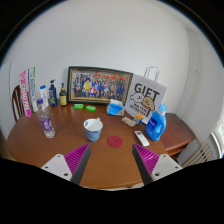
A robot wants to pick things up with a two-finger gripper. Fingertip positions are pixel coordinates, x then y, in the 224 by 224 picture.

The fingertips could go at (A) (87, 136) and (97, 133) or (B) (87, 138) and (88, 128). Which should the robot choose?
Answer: B

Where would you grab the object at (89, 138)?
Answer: [[84, 134], [102, 132]]

